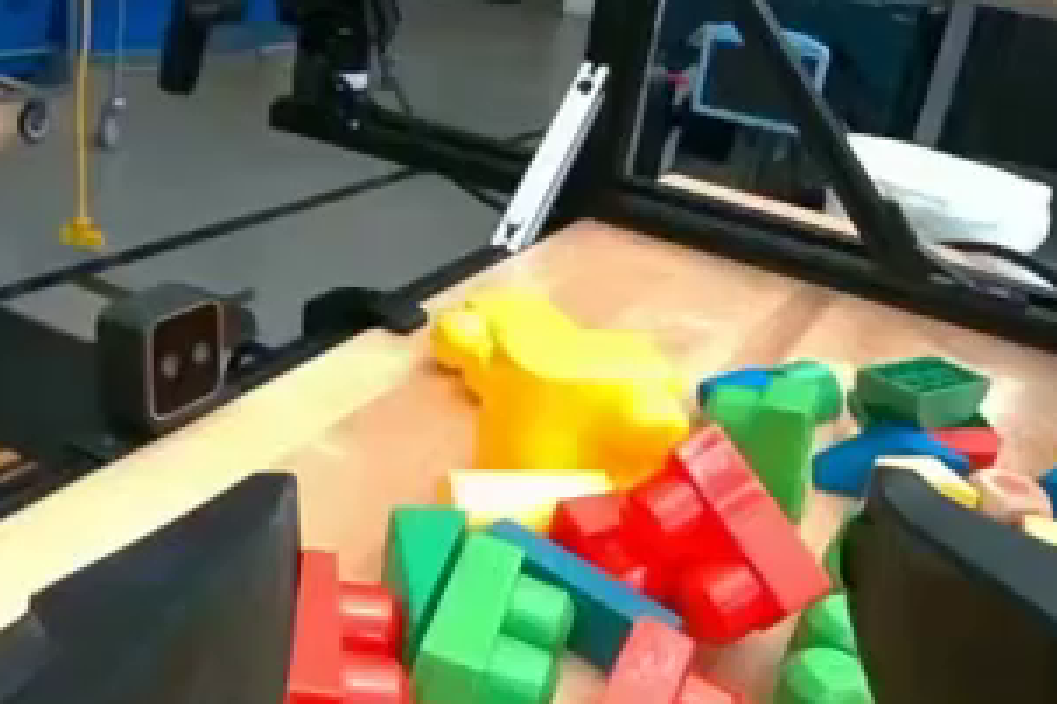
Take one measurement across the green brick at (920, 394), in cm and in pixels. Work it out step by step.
True size ≈ 5.6 cm
Endpoints: (855, 394), (985, 394)
Size in pixels = 985 − 855 = 130 px
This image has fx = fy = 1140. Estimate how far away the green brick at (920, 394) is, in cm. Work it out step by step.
Depth = focal length × true size / size in pixels = 1140 × 5.6 / 130 = 49.1 cm
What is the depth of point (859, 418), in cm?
53.4
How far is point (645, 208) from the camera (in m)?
0.815
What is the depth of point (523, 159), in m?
0.854
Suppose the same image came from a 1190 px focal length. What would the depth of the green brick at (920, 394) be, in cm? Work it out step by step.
Depth = focal length × true size / size in pixels = 1190 × 5.6 / 130 = 51.3 cm
